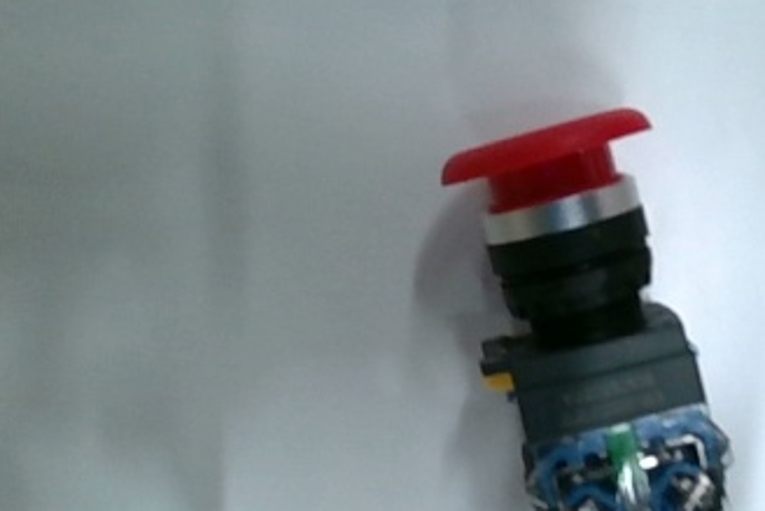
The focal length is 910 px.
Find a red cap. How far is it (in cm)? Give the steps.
Pixel: (546, 164)
Opposite edges: (539, 129), (558, 199)
Size in the image = sqrt((558 - 539)**2 + (199 - 129)**2) = 73 px
Actual size ~ 1.3 cm
Distance = focal length * actual size / size in the image = 910 * 1.3 / 73 = 16.2 cm
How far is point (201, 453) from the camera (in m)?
0.196
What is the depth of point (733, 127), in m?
0.189
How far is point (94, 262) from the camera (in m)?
0.191
